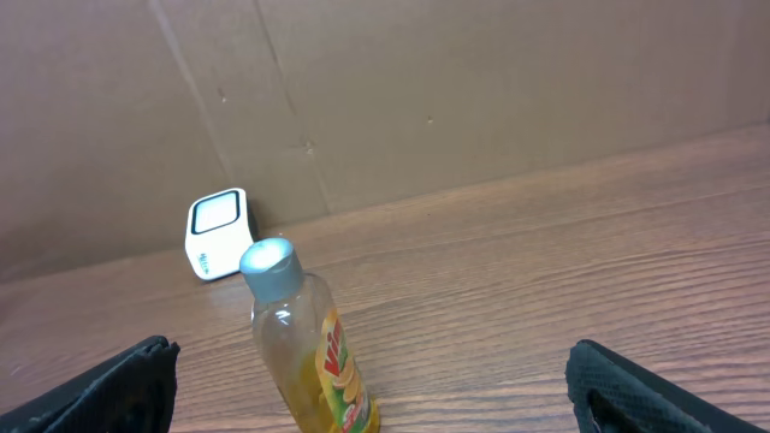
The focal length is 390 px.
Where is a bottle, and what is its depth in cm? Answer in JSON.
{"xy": [297, 332], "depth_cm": 21.9}
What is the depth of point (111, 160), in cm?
64.8
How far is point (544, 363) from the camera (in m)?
0.294
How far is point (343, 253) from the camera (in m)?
0.529
